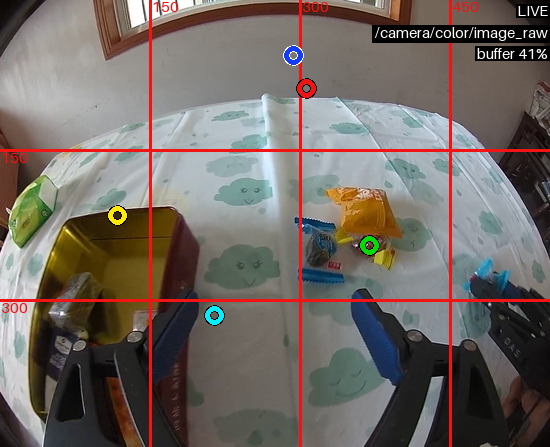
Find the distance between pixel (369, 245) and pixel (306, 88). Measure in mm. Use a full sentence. distance from pixel (369, 245) to pixel (306, 88) is roughly 1027 mm
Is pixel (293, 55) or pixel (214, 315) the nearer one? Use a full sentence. When pixel (293, 55) and pixel (214, 315) are compared by distance to the camera, the closer is pixel (214, 315).
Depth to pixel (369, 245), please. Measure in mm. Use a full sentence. In camera coordinates, pixel (369, 245) has a depth of 175 mm.
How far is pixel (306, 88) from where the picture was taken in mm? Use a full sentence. Pixel (306, 88) sits 932 mm from the camera.
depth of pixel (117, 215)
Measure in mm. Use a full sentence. Pixel (117, 215) is at a depth of 171 mm.
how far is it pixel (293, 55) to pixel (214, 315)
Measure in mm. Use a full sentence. The Euclidean distance from pixel (293, 55) to pixel (214, 315) measures 1076 mm.
